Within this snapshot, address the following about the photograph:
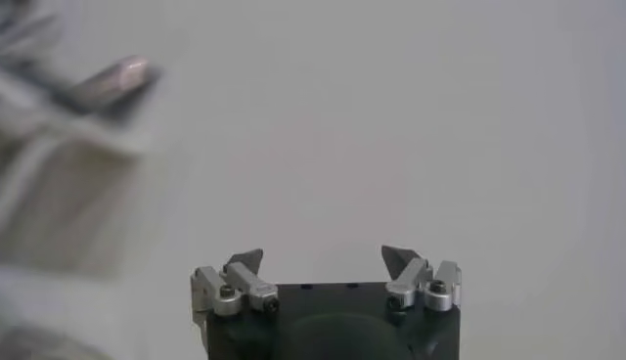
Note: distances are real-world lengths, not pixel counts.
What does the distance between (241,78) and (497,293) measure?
1.292 ft

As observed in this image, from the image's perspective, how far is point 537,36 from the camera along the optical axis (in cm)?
39.8

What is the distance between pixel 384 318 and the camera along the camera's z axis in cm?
13.6

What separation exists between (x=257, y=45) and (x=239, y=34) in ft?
0.096

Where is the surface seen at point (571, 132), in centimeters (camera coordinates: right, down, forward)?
(28.3, -5.7, 35.7)

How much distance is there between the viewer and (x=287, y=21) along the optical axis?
43.1 centimetres

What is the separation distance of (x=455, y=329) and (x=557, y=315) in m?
0.264

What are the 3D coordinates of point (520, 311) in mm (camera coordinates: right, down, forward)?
(211, 132, 332)

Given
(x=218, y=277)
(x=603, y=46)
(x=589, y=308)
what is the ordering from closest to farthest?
(x=218, y=277) → (x=589, y=308) → (x=603, y=46)

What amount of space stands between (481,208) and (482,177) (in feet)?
0.124

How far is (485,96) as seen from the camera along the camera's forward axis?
40.1 centimetres

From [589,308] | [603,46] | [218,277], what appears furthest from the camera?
[603,46]

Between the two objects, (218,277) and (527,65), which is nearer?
(218,277)

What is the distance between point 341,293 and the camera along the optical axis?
154 mm

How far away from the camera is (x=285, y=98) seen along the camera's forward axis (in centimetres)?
41.5

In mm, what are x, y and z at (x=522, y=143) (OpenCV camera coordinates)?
(241, -47, 377)

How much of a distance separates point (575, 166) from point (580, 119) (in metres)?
0.055

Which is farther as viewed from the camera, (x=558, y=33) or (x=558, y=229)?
(x=558, y=33)

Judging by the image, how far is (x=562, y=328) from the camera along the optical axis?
1.027 ft

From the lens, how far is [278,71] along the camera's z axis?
16.56 inches

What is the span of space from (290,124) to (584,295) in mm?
359

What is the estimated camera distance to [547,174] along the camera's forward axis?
357 millimetres
